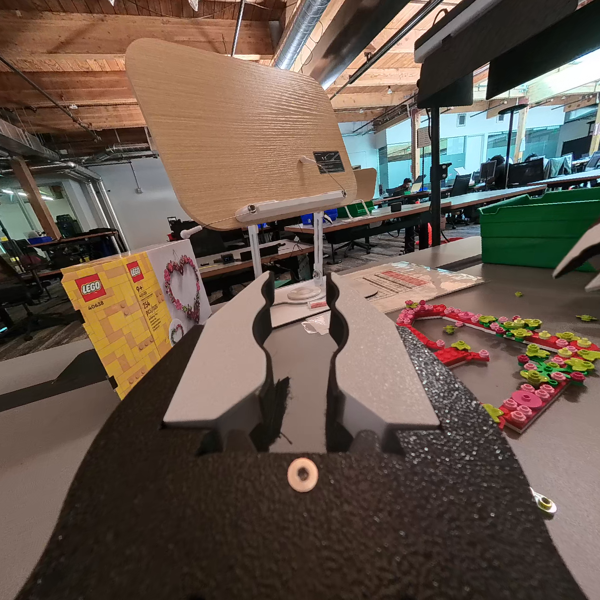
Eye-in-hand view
Kindly provide the distance between the yellow set box @ (x=120, y=318) and the spot at pixel (x=296, y=153).
13.8 in

Tell me the distance from the viewpoint to the yellow set box @ (x=120, y=318).
9.6 in

Which is the far one, the spot at pixel (x=27, y=327) or the green bin @ (x=535, y=227)?
the spot at pixel (x=27, y=327)

Checking: how far is the spot at pixel (x=291, y=127) from my camera right now?
16.3 in

I'd like the distance from the camera to the wooden book stand @ (x=240, y=130).
14.1 in

